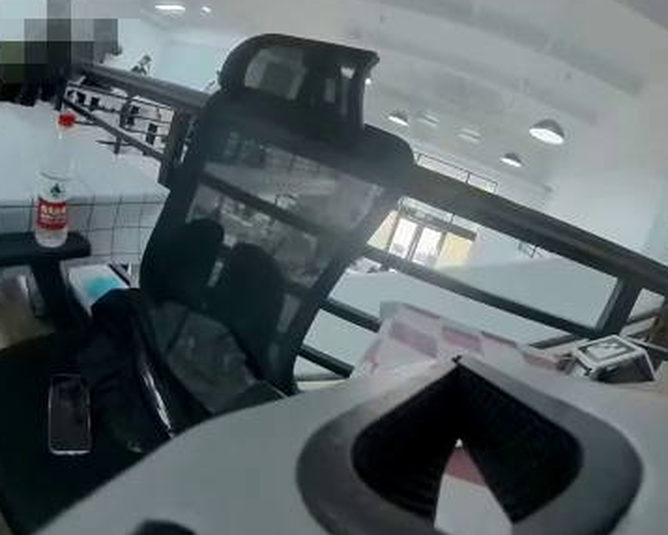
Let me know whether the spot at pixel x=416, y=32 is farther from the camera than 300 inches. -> no
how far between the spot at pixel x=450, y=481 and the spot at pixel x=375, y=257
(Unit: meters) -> 0.537
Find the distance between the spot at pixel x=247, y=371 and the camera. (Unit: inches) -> 21.0
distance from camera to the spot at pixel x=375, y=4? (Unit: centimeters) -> 344.9
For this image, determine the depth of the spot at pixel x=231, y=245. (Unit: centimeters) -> 58.2
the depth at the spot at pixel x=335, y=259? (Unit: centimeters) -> 48.4
